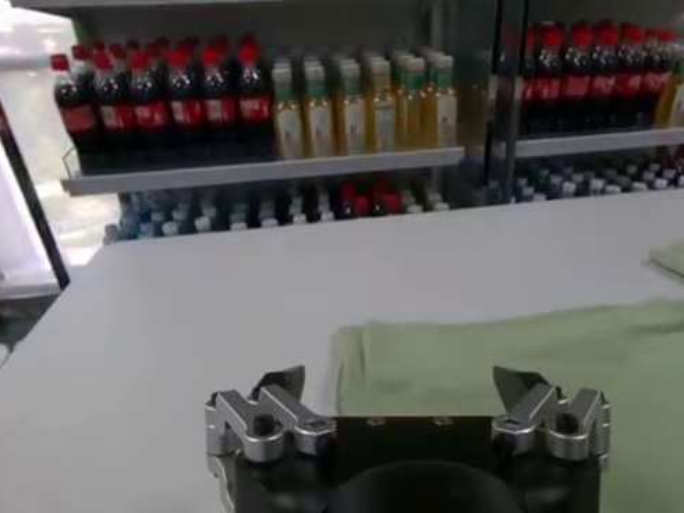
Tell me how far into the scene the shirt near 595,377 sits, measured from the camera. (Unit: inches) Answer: around 12.5 in
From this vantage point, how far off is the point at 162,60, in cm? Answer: around 97.9 cm
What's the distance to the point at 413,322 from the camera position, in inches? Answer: around 15.3 in
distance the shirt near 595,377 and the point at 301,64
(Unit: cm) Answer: around 93.4 cm
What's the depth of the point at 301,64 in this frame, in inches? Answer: around 41.1 in
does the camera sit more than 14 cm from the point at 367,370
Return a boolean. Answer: true
